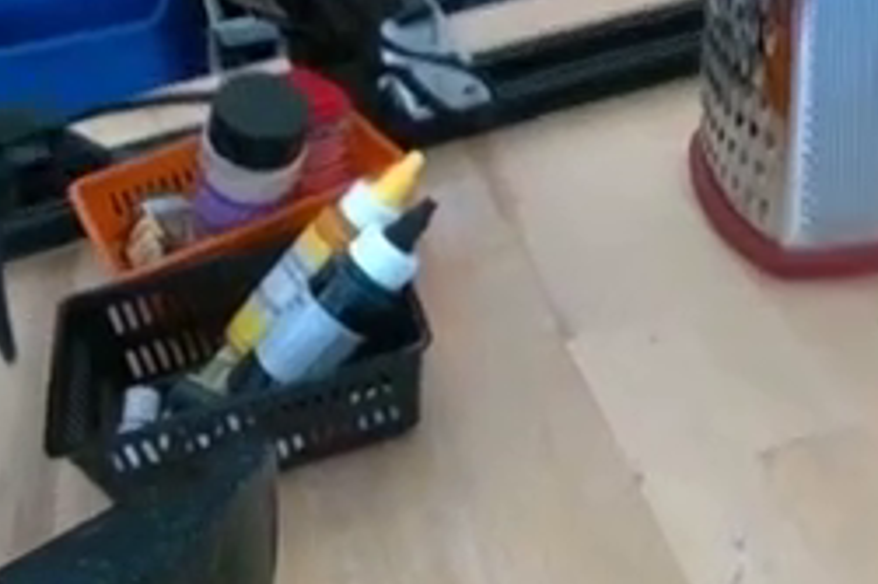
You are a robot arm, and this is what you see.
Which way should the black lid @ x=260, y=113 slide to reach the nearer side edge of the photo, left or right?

left

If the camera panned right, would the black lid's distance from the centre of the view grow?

yes

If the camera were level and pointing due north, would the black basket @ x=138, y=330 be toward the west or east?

west

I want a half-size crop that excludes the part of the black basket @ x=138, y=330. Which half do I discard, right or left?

left

